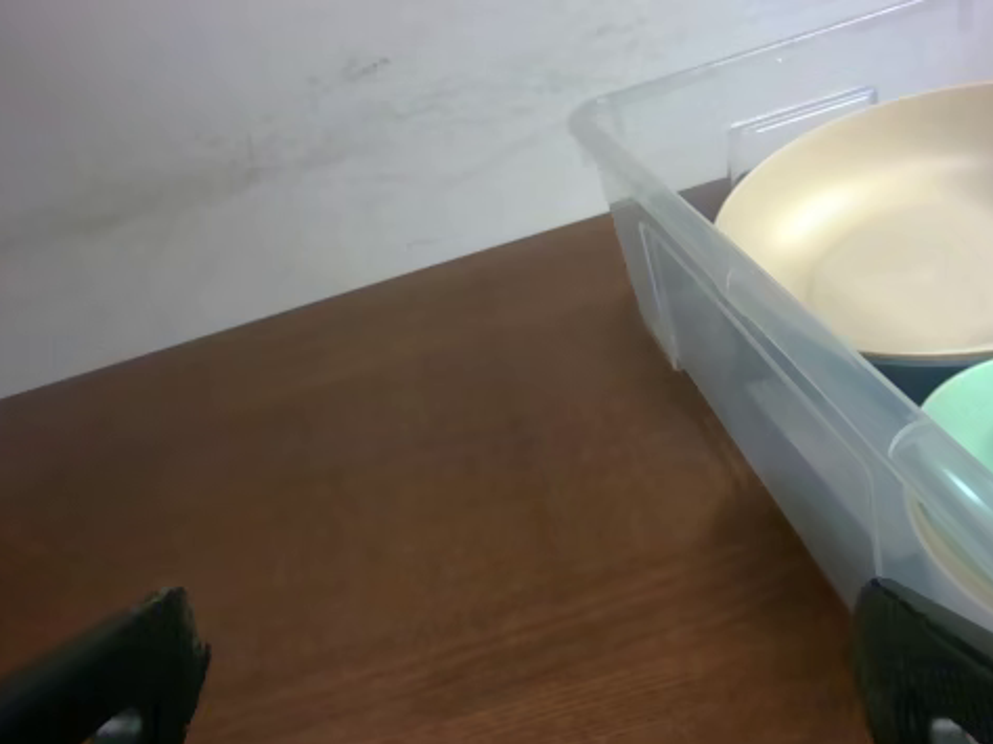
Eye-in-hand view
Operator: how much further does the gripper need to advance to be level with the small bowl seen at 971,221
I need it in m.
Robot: roughly 0.294 meters
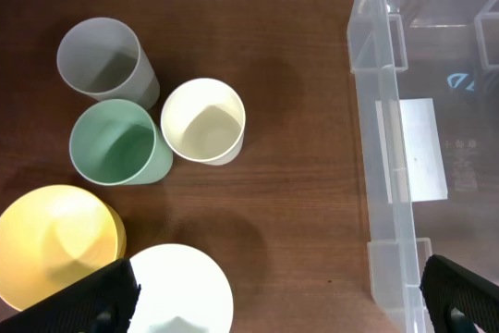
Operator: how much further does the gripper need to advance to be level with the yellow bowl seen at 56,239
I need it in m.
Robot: roughly 0.185 meters
